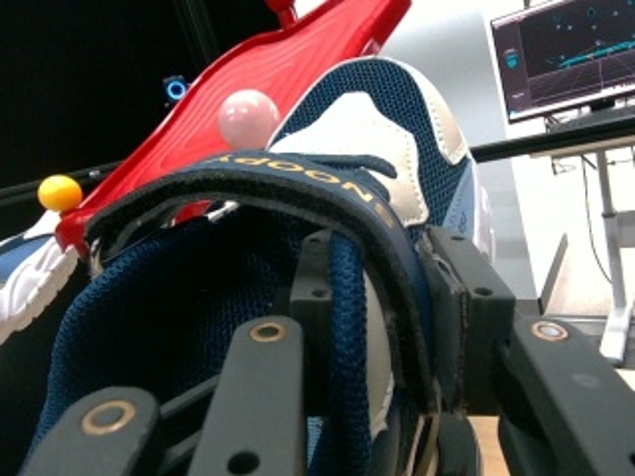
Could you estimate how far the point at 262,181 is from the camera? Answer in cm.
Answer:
8.1 cm
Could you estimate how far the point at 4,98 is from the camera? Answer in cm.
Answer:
114.1 cm
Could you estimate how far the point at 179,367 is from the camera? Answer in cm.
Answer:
11.4 cm
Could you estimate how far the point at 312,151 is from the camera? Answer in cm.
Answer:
12.9 cm
